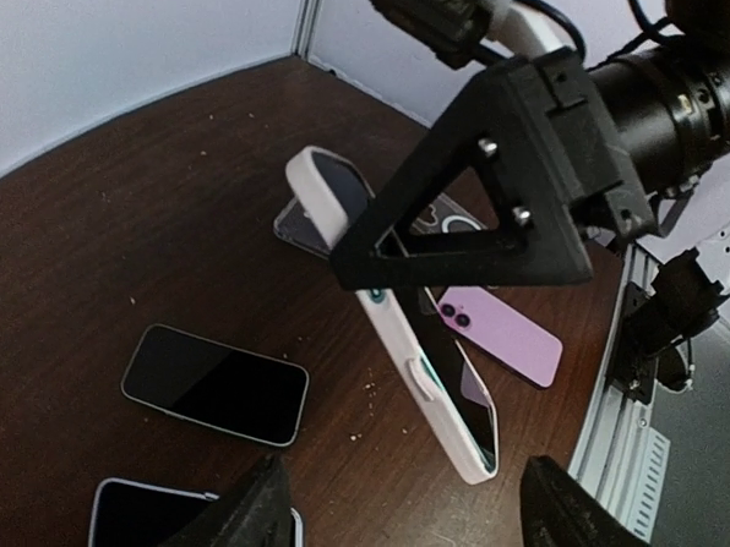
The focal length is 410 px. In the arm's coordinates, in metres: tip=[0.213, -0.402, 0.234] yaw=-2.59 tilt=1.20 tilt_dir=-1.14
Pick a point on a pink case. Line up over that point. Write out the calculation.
Pink case: pixel (499, 329)
Spot straight below the gripper: (312, 539)
Gap right in the image ≈ 0.167 m
Gap up in the image ≈ 0.213 m
Image right, in the arm's axes = (cos(yaw), sin(yaw)) = (cos(-2.59), sin(-2.59)) = (-0.852, -0.524)
Image up, in the arm's axes = (-sin(yaw), cos(yaw)) = (0.524, -0.852)
Move = gap right · image right + gap up · image up = 0.167 · (-0.852, -0.524) + 0.213 · (0.524, -0.852) = (-0.031, -0.269) m
New position = tip + move = (0.213, -0.402) + (-0.031, -0.269) = (0.182, -0.671) m
Distance to move = √((-0.031)² + (-0.269)²) = 0.271 m
Lined up already (within 0.02 m)? 0.271 ≥ 0.02, so no
